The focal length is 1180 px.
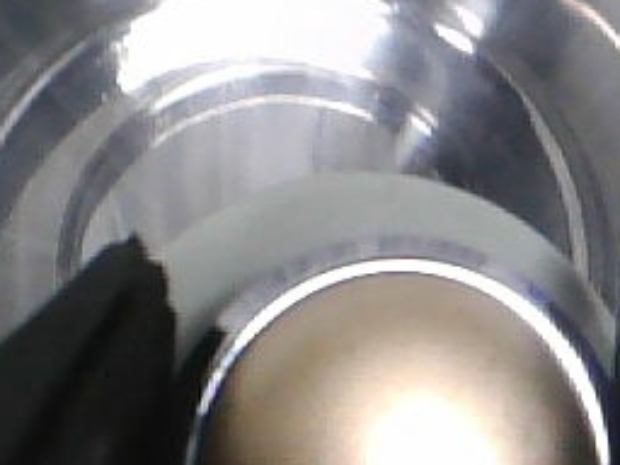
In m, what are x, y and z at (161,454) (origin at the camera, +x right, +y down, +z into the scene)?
(-0.013, 0.019, 0.111)

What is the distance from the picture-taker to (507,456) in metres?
0.106

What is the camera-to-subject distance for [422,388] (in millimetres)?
107

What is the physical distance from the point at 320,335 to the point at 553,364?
0.069 feet

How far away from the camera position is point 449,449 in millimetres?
106

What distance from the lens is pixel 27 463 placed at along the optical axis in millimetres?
85

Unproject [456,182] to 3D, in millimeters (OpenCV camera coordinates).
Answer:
(30, -10, 247)

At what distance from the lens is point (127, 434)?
4.18 inches

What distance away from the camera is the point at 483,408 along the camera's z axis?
0.350 ft

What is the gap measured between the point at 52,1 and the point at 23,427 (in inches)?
5.58

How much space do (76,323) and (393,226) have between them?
0.115 ft

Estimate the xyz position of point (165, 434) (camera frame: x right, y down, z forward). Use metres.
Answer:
(-0.012, 0.017, 0.110)

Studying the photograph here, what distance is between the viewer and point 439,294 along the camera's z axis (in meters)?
0.109

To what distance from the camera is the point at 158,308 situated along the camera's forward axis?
0.373ft

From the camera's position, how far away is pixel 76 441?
95 mm
